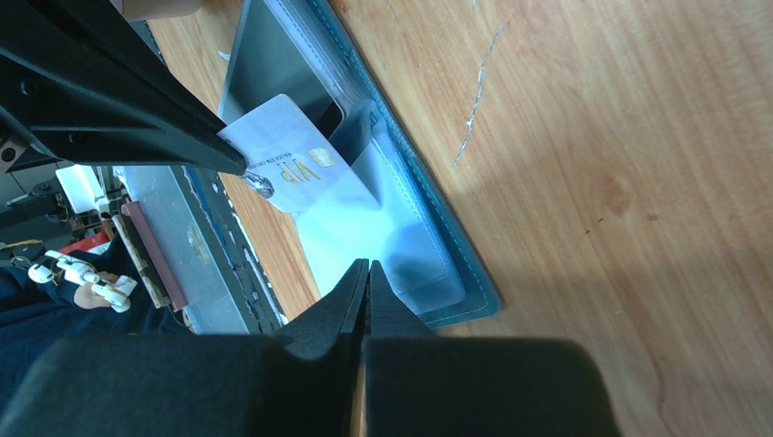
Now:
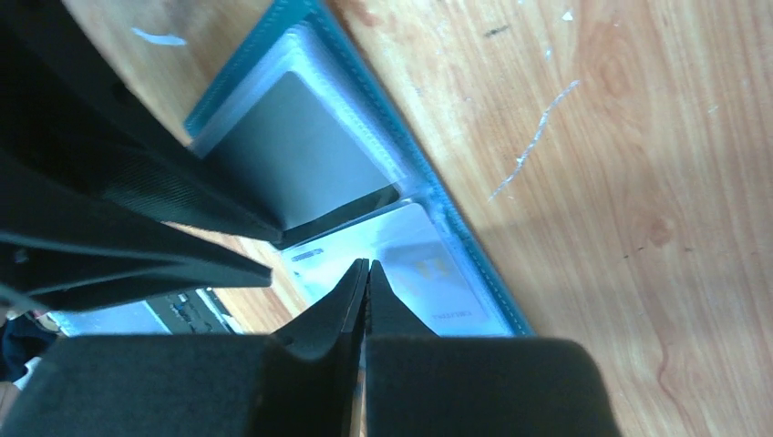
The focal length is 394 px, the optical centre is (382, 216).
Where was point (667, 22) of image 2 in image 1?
out of view
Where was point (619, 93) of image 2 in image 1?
[541, 29]
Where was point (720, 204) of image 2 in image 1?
[674, 150]
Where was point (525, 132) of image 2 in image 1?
[468, 91]
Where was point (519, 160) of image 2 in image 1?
[468, 123]
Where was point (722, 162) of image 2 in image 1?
[662, 93]
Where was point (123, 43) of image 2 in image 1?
[214, 64]
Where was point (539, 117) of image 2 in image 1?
[477, 72]
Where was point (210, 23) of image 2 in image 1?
hidden
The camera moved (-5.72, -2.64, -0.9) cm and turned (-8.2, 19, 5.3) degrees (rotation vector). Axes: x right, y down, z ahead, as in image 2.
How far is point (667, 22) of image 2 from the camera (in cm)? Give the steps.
In image 1: out of view, so can't triangulate
Depth ≈ 8.6 cm
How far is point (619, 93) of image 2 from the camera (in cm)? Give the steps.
In image 1: (541, 29)
Lens distortion: small
With the camera's turn undone = (541, 29) rotated by (8.2, -19, -5.3) degrees = (389, -38)
Shift in x = 389 - 619 = -230 px
Pixels from centre = 389 - 382 = 7 px
Depth = (focal length × move right - pixels from centre × move ahead) / shift = (394 × (-5.72) - 7 × (-0.9)) / (-230) = (-2253.68 - (-6.3)) / (-230) = -2247.38 / (-230) = 9.8 cm
